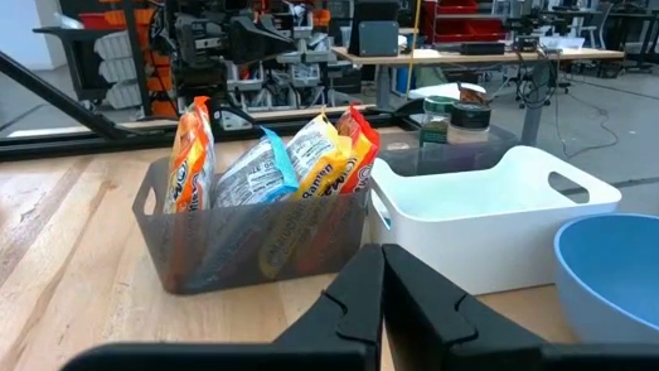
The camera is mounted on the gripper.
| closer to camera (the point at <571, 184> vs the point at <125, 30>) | point at <571, 184> |
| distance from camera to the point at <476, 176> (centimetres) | 45 |
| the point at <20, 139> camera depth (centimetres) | 71 |
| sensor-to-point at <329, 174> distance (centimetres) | 35 |
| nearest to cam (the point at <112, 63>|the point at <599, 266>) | point at <599, 266> |
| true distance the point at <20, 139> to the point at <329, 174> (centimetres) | 64 |
